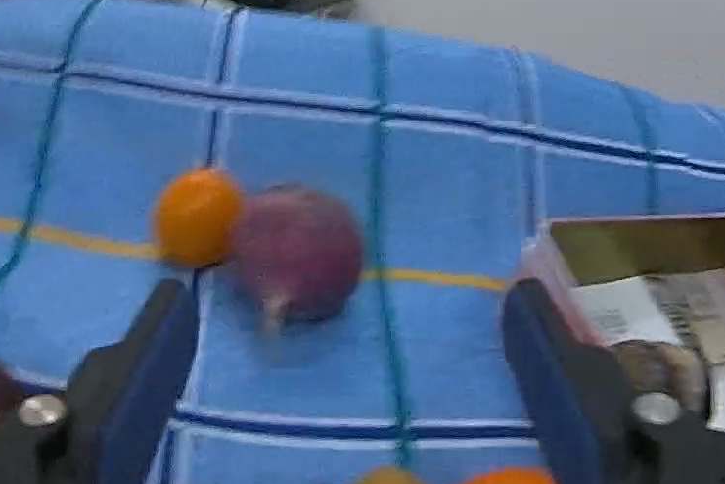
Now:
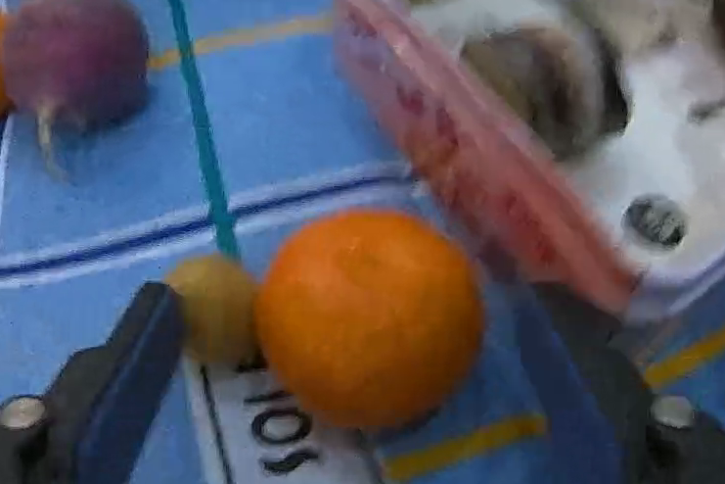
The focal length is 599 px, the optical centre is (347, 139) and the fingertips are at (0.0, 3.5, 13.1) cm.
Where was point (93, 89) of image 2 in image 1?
[315, 293]
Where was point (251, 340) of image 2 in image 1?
out of view
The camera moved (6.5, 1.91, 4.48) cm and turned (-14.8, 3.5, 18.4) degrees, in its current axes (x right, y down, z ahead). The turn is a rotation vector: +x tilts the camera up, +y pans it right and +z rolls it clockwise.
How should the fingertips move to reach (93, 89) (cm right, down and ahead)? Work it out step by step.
Same point in image 1: (315, 293)
Lens distortion: too large to triangulate
Estimated depth ≈ 17.2 cm
Right of the camera ≈ -7.8 cm
Down from the camera ≈ -1.5 cm
From the fingertips = (right, down, depth) - fingertips = (-7.8, -1.5, 17.2) - (0.0, 3.5, 13.1) = (-7.8, -5.0, 4.1) cm
Would the fingertips close on that exact spot? no
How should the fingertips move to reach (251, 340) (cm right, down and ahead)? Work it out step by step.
Same point in image 1: out of view, so can't triangulate
Estimated depth ≈ 12.2 cm
Right of the camera ≈ -2.0 cm
Down from the camera ≈ 4.3 cm
From the fingertips = (right, down, depth) - fingertips = (-2.0, 4.3, 12.2) - (0.0, 3.5, 13.1) = (-2.0, 0.8, -0.9) cm
Would the fingertips close on that exact spot? maybe
